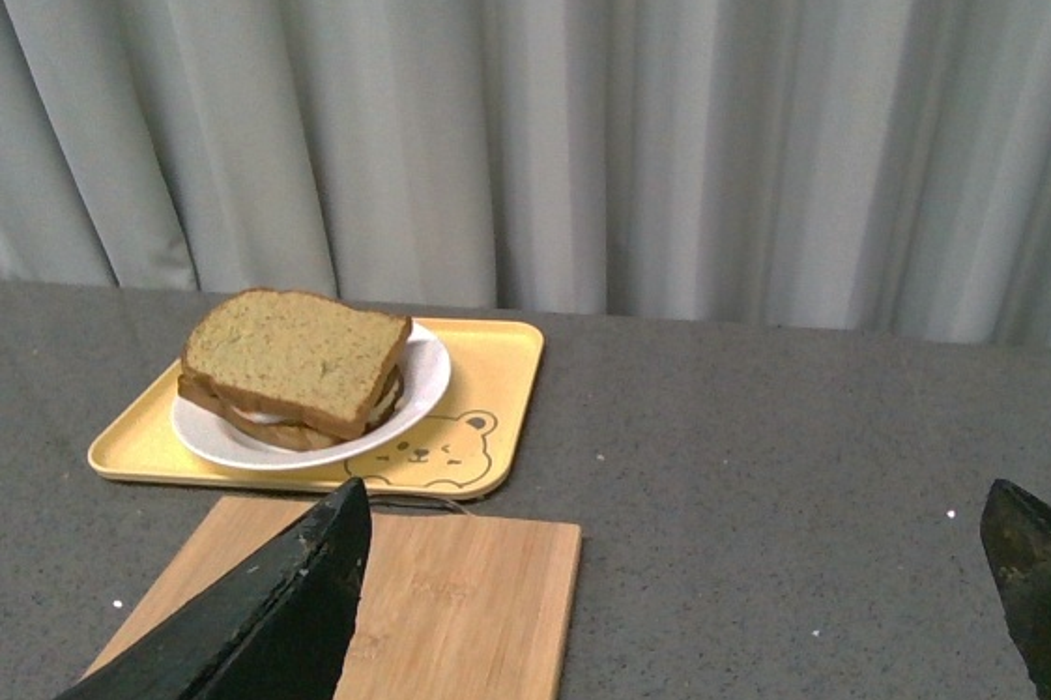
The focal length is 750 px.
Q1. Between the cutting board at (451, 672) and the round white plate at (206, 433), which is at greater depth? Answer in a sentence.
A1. For the cutting board at (451, 672) versus the round white plate at (206, 433), the deeper object is the round white plate.

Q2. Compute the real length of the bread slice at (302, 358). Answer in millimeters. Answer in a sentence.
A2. Tip to tip, the bread slice at (302, 358) measures about 143 mm.

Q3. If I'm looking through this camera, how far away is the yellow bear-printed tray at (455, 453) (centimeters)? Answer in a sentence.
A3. The yellow bear-printed tray at (455, 453) appears at a camera distance of 54.8 cm.

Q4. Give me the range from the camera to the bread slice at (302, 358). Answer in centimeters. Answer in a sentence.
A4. The range from the camera to the bread slice at (302, 358) is 52.2 cm.

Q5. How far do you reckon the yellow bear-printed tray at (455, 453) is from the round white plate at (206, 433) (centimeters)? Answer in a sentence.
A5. The yellow bear-printed tray at (455, 453) and the round white plate at (206, 433) are 17.4 cm apart.

